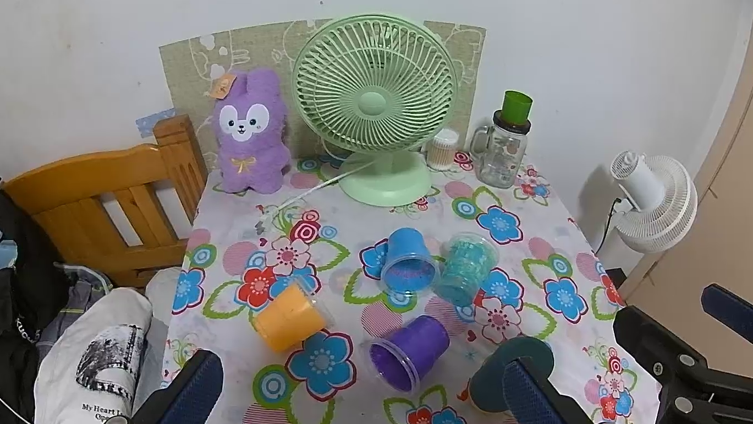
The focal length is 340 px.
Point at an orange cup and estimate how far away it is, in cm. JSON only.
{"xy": [290, 317], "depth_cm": 37.6}
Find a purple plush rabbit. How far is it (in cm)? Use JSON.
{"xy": [249, 137], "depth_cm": 52.7}
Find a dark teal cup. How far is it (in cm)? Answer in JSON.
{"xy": [492, 380], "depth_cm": 31.2}
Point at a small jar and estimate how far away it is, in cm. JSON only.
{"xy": [443, 148], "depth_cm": 61.3}
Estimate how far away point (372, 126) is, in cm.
42.2
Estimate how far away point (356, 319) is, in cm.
43.9
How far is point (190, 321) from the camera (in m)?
0.429
